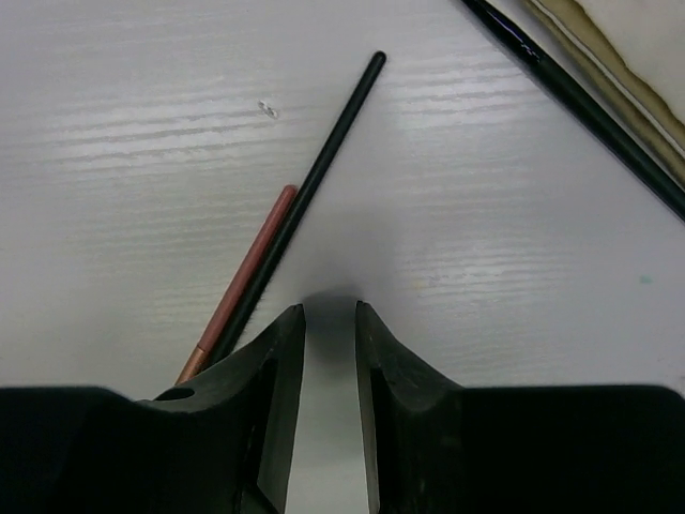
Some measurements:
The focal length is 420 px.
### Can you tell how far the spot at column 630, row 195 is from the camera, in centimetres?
13.9 cm

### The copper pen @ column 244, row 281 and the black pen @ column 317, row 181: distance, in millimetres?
43 mm

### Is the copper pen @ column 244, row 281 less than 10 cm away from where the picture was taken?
No

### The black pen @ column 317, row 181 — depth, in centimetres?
13.7 cm

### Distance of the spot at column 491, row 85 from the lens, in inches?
5.1 in

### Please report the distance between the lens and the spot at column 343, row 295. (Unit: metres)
0.150 m

